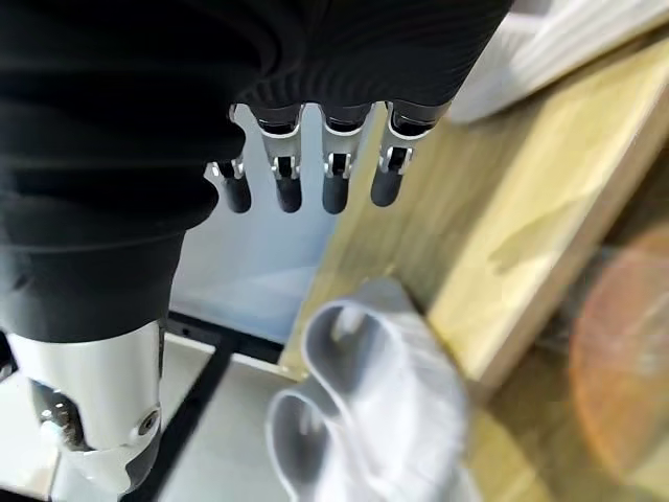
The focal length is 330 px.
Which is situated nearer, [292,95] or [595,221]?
[292,95]

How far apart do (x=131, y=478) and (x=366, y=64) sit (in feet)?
0.461

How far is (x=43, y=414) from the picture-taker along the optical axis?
0.076 metres

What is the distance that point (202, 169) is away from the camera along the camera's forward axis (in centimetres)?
6.7

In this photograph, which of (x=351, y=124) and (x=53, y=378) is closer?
(x=53, y=378)

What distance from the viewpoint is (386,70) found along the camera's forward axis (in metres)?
0.070

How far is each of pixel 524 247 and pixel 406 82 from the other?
0.166m

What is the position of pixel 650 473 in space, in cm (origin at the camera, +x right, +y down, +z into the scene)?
(22.2, 13.8, 21.4)

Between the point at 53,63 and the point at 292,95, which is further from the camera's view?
the point at 292,95

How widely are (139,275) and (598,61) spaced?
0.829 feet

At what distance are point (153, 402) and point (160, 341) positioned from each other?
2.0 cm

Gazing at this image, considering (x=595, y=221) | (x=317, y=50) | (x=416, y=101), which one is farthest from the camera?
(x=595, y=221)

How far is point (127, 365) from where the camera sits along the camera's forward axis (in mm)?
79

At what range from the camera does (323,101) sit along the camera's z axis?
0.263ft

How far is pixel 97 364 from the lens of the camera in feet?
0.242

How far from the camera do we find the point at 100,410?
8.1 cm

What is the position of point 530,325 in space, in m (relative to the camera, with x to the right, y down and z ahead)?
(0.123, 0.034, 0.192)

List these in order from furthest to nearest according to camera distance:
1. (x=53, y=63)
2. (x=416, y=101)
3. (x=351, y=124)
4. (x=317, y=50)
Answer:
1. (x=351, y=124)
2. (x=416, y=101)
3. (x=317, y=50)
4. (x=53, y=63)

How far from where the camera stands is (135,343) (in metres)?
0.077

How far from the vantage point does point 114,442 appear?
3.44 inches

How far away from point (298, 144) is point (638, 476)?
1.016 ft

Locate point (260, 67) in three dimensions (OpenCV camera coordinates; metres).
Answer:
(-0.010, -0.034, 0.057)

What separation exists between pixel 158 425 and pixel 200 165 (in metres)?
0.088
